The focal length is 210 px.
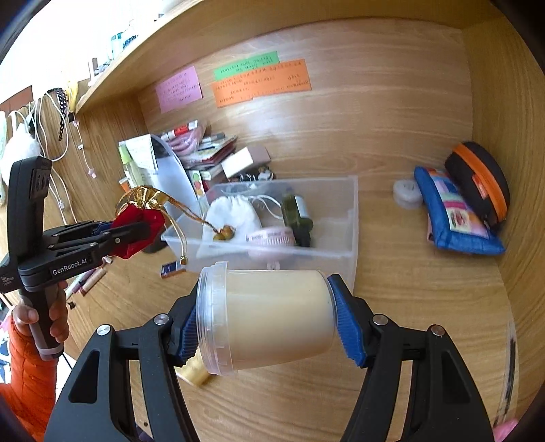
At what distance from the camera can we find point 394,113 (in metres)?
0.282

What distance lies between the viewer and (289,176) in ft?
1.454

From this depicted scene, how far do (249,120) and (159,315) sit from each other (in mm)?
416

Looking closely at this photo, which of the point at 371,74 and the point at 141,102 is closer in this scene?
the point at 371,74

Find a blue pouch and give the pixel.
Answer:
(457, 217)

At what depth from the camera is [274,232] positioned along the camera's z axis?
24.9 cm

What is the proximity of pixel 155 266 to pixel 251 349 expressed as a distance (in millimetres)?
331

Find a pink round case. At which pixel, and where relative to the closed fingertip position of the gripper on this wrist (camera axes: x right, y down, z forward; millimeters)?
(269, 238), offset (0, -23, 116)

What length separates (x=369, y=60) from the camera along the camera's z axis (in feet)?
0.790

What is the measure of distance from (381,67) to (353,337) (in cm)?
38.9

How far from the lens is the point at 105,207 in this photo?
0.412 metres

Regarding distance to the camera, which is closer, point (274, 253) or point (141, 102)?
point (274, 253)

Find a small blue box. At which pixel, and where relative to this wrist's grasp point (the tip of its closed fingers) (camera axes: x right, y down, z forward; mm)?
[172,268], offset (-161, 33, 189)

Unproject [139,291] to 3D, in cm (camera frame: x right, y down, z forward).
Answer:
(-21.9, 11.0, 29.7)

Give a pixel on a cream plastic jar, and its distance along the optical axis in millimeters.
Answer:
(272,320), 87 millimeters

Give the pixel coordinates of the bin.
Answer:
(350, 217)

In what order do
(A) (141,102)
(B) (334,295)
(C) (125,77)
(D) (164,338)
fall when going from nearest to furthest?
1. (D) (164,338)
2. (B) (334,295)
3. (C) (125,77)
4. (A) (141,102)

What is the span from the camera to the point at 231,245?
226mm

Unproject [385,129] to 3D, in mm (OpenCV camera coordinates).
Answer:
(210, -175, 308)

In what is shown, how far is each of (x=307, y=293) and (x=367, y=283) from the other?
16.9cm

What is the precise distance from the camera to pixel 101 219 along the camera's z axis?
0.403 m

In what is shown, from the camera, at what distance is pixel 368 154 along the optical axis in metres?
0.350

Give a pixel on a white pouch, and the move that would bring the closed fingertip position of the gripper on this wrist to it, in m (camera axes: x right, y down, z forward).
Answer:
(235, 214), offset (-0.056, -0.057, 0.218)
